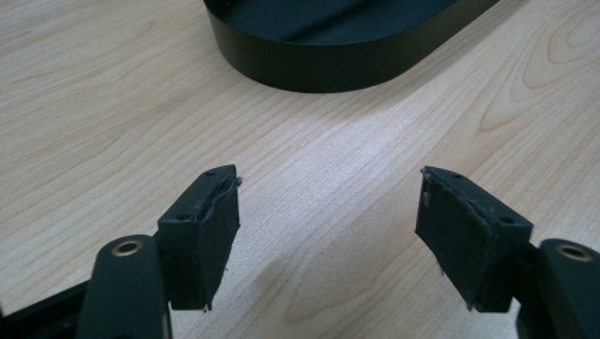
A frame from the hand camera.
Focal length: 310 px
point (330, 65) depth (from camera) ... 15.7 cm
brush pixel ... no brush visible
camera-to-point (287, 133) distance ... 15.9 cm
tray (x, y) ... (340, 48)
